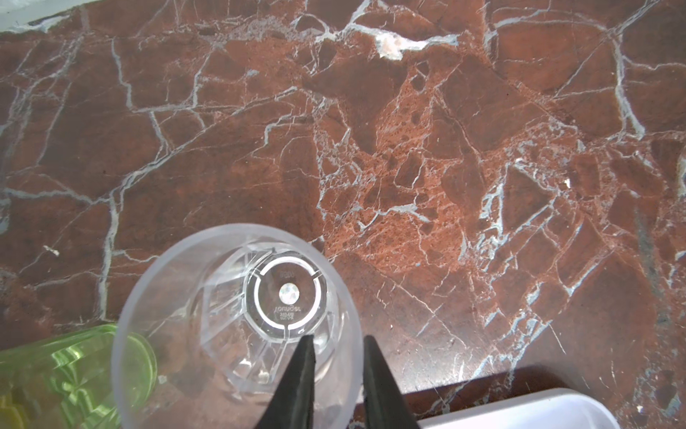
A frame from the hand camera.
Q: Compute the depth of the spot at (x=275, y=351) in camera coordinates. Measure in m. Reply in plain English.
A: Along the camera's viewing axis, the spot at (x=275, y=351) is 0.163m out.
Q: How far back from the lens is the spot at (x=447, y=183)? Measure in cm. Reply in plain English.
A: The spot at (x=447, y=183) lies at roughly 17.9cm from the camera.
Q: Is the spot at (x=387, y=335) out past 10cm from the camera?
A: Yes
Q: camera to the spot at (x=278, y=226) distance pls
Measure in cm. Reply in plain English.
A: Along the camera's viewing axis, the spot at (x=278, y=226) is 17.3cm out.
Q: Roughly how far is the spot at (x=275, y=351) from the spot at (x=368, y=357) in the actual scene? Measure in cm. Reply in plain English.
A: Measured in 3D, the distance from the spot at (x=275, y=351) to the spot at (x=368, y=357) is 10.8cm.
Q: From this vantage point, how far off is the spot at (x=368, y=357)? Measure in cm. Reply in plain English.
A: The camera is separated from the spot at (x=368, y=357) by 8.1cm.
